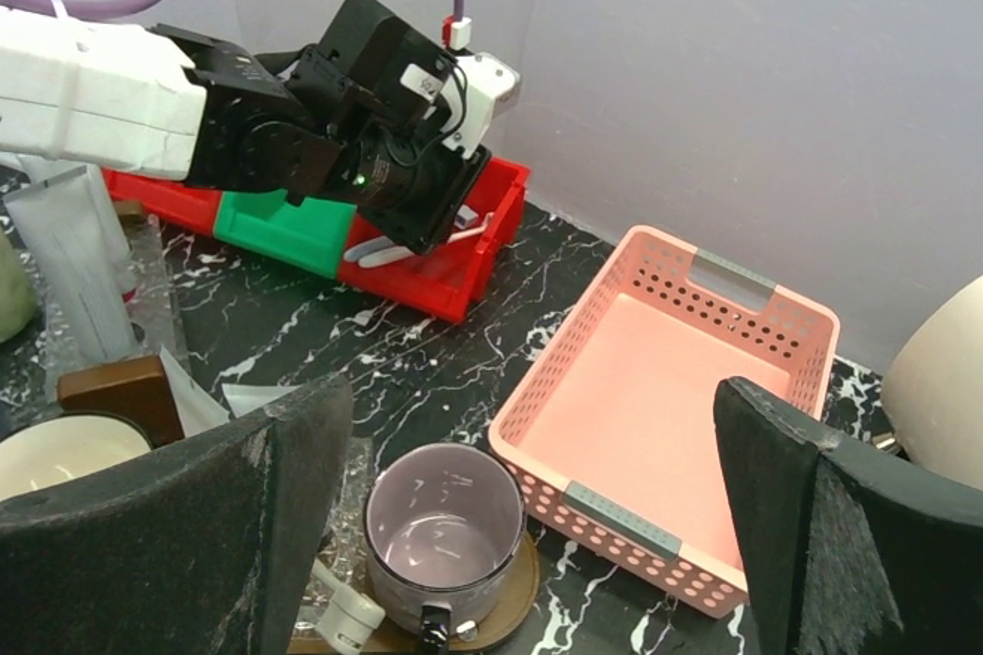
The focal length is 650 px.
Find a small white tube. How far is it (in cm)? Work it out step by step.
Location: (54, 217)
Edge pixels: (37, 183), (124, 357)
Apparent span = √((124 - 37)² + (357 - 183)²) = 195 px
Physical span ≈ 12.3 cm
Distance = focal length × physical span / apparent span = 650 × 12.3 / 195 = 41.0 cm
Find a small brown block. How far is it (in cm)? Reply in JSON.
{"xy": [121, 388], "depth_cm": 41.1}
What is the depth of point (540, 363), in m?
0.47
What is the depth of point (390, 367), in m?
0.55
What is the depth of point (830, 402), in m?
0.63
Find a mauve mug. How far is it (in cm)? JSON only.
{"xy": [445, 516], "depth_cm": 42.3}
